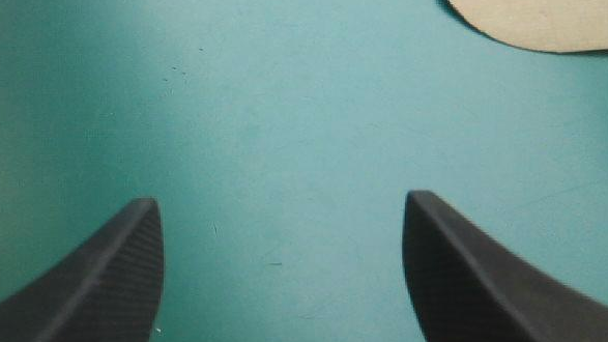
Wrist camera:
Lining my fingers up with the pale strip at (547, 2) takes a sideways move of 22.6 centimeters right.
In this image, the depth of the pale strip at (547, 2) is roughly 43.2 centimeters.
